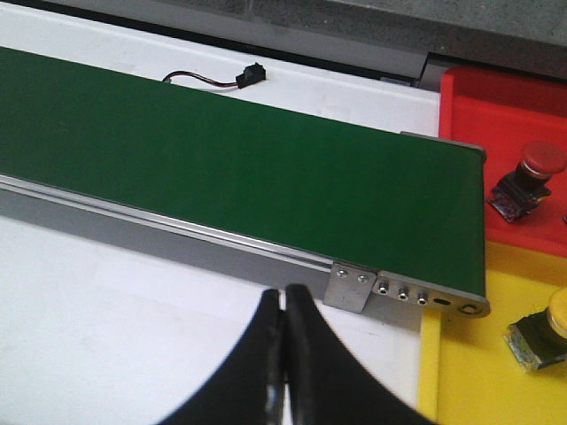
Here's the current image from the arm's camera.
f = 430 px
### Robot, is the red button near (x=536, y=168) under 500 mm from your finger tips? Reply YES or NO.
YES

### I'm aiming for the yellow tray near (x=496, y=354): left or right from here?
right

### For alignment with the yellow button near (x=550, y=333), what lateral step should the arm take? Report lengths in millimeters.
right: 187 mm

